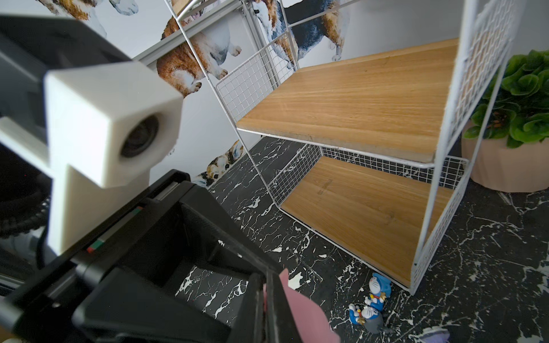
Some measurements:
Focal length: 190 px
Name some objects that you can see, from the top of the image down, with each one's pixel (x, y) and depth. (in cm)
- blue cartoon figurine: [379, 285]; 28.5 cm
- blue cartoon figurine: [370, 318]; 26.8 cm

